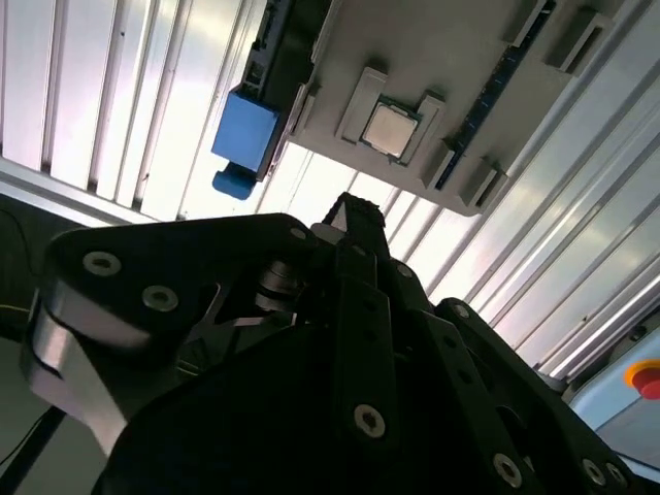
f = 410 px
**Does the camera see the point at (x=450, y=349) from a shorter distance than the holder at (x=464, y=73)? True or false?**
true

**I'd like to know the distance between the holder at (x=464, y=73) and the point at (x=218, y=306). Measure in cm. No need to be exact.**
26

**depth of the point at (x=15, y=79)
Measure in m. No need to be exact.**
0.31

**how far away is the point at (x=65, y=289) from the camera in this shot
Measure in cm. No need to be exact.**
7

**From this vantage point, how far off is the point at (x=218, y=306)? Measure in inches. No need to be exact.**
4

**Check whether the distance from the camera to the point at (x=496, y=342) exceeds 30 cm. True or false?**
false

